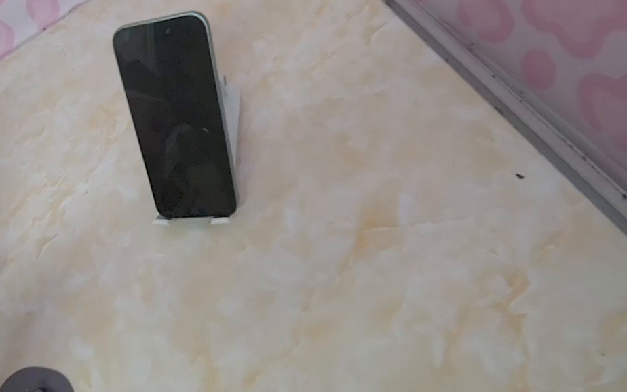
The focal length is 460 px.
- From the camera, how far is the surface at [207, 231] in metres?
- 0.370m
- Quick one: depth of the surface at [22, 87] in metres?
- 0.472m
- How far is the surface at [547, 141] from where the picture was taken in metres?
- 0.424m
